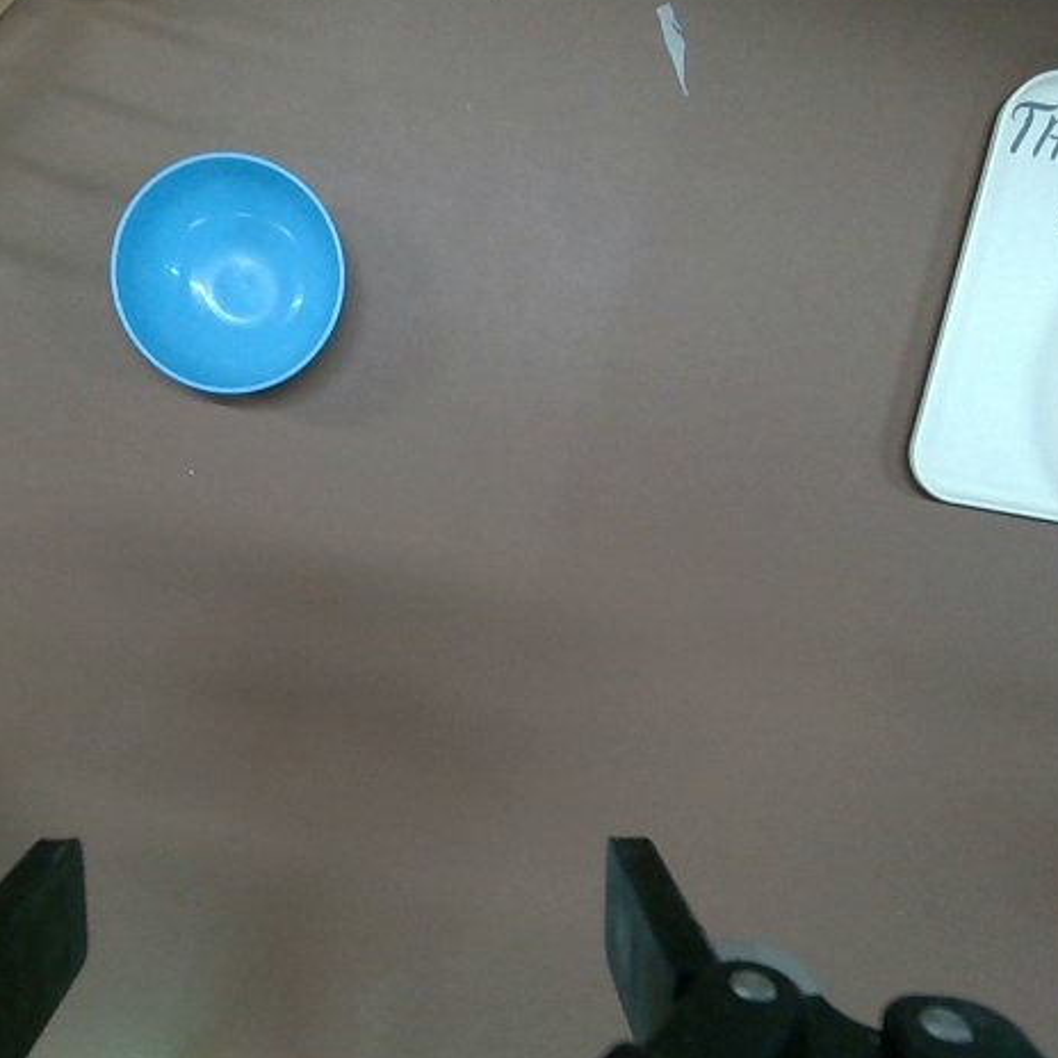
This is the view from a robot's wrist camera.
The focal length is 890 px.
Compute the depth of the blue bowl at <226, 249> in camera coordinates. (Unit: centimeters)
54.3 cm
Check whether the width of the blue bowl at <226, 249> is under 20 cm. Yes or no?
Yes
